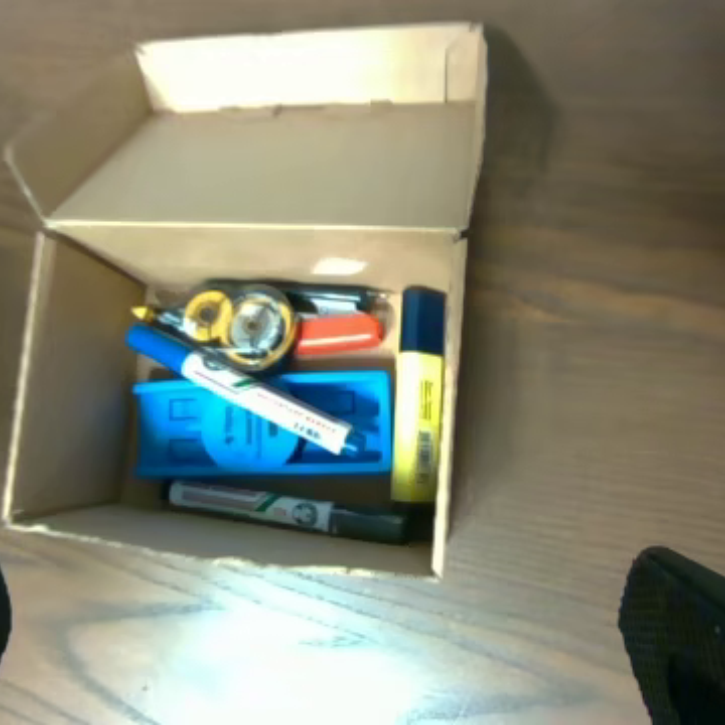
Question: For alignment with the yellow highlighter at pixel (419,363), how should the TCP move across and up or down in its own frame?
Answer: 0.055 m right; 0.067 m down

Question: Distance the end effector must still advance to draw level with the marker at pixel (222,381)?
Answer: 0.227 m

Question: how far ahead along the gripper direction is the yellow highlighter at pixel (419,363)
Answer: 0.228 m

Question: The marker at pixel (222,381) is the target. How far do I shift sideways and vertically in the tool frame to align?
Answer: 0.045 m left; 0.077 m down

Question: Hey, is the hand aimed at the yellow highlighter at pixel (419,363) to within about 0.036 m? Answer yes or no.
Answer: No

